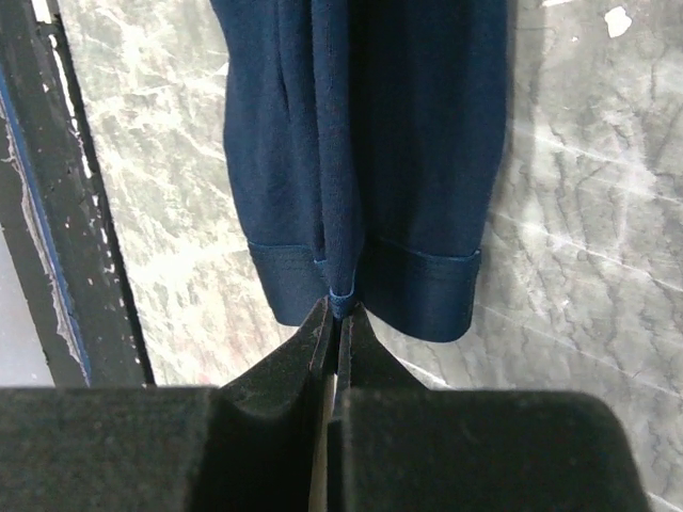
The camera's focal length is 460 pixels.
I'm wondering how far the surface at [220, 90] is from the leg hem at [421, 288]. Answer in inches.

4.9 inches

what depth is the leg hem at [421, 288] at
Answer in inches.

6.5 inches

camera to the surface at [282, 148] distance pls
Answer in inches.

6.8 inches

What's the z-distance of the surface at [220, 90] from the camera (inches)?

8.1 inches

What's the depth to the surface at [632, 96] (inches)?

5.1 inches

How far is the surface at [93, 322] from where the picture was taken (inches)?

12.5 inches

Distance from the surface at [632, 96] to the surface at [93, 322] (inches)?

12.8 inches

